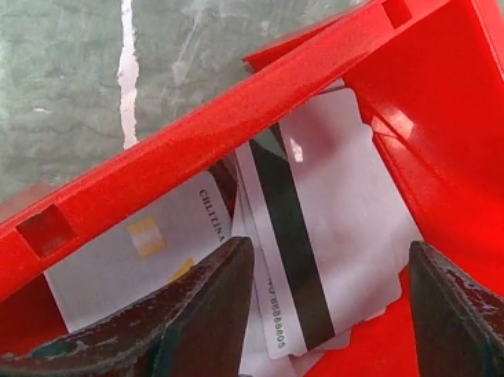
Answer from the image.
Turning the picture 90 degrees anticlockwise into portrait, which half would hold the card at 153,246, the top or bottom?
Answer: Bottom.
Would shoving the bin at 426,58 leftward bring it closer to the middle of the picture?
Answer: Yes.
If the bin at 426,58 swapped spots with whatever lies at the centre of the frame, would the bin at 426,58 head left or right?
Answer: Left.
